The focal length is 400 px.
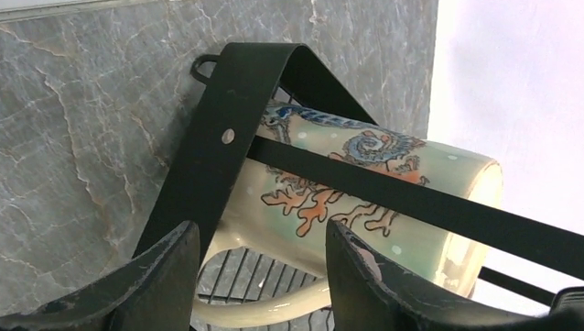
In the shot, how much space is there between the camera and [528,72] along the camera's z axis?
475 millimetres

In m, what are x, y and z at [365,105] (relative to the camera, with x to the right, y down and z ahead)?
(0.072, -0.059, 0.403)

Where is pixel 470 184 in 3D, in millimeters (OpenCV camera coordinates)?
(71, 8, 163)

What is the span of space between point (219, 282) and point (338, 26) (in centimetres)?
23.1

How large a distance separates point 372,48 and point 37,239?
0.32 meters

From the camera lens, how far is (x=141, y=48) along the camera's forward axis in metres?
0.21

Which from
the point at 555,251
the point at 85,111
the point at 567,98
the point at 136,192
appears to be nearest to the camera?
the point at 555,251

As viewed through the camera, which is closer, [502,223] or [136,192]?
[502,223]

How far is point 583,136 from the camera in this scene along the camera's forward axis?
46.5 centimetres

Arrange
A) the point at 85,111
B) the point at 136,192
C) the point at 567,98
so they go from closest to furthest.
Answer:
1. the point at 85,111
2. the point at 136,192
3. the point at 567,98

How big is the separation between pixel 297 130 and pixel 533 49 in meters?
0.39

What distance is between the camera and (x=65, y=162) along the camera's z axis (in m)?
0.19

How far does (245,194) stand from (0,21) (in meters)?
0.13

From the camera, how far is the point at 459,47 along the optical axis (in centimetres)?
51.2

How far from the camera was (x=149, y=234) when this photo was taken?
20.8 centimetres

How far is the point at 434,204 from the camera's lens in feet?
0.49

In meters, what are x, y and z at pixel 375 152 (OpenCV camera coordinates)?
(0.037, -0.006, 0.182)

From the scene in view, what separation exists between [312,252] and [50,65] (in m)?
0.15

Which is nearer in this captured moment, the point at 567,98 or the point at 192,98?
the point at 192,98

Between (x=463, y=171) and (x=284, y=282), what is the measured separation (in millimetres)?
237

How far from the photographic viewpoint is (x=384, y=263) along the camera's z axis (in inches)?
4.04

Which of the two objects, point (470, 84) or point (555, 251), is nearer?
point (555, 251)

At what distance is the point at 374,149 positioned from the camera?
18.3 cm
